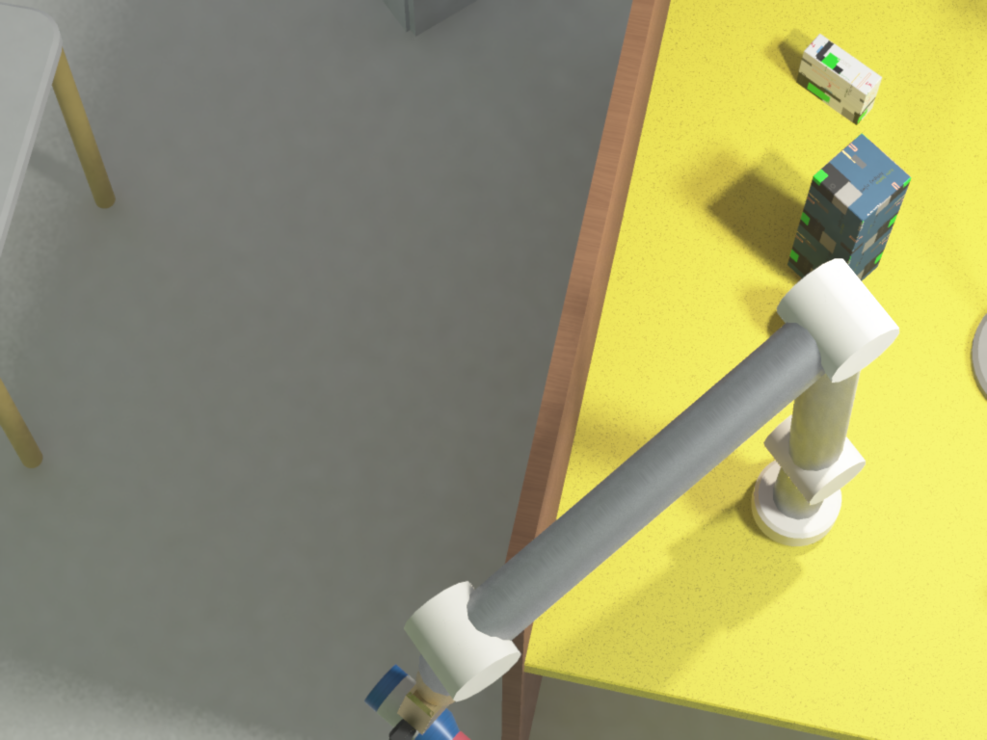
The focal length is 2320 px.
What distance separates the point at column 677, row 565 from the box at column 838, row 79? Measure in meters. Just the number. 0.55
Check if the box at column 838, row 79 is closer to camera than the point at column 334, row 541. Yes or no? yes
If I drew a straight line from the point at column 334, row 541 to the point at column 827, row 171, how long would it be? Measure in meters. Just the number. 0.99
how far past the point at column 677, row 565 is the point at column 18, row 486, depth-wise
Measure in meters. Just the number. 0.68
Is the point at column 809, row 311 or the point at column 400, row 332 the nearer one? point at column 809, row 311
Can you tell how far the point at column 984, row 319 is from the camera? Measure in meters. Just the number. 2.40
